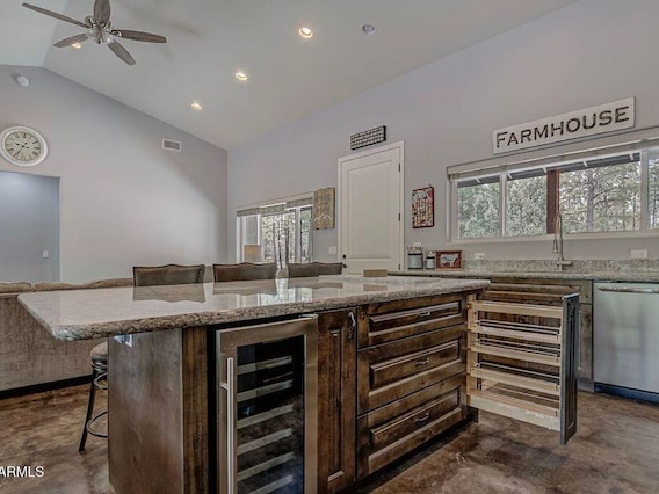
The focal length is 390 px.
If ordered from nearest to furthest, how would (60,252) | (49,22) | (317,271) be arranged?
(317,271) → (49,22) → (60,252)

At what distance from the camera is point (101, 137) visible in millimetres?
6586

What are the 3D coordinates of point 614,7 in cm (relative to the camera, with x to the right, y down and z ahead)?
(236, -198, 322)

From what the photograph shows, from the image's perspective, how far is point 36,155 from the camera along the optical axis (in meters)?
5.98

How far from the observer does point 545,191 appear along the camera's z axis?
3723 millimetres

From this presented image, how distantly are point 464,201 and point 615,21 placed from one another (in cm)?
195

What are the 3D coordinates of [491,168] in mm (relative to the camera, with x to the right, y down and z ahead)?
(1678, -811, 4024)

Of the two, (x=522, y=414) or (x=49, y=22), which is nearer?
(x=522, y=414)

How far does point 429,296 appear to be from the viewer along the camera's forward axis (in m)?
1.98

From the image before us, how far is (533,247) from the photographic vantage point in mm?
3693

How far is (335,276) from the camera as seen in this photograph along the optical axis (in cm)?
293

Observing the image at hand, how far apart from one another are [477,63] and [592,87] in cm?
116

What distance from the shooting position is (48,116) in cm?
610

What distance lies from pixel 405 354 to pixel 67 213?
6369mm

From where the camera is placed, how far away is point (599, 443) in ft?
7.07

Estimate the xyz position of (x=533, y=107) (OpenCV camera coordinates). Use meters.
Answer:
(1.94, -1.33, 3.69)

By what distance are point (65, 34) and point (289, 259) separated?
436 centimetres

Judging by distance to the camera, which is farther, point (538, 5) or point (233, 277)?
point (538, 5)

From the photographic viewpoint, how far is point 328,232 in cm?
579

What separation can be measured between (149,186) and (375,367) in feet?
21.7

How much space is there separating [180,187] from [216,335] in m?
6.91

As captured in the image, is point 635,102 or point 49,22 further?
point 49,22

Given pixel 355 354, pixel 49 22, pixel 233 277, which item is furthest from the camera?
pixel 49 22
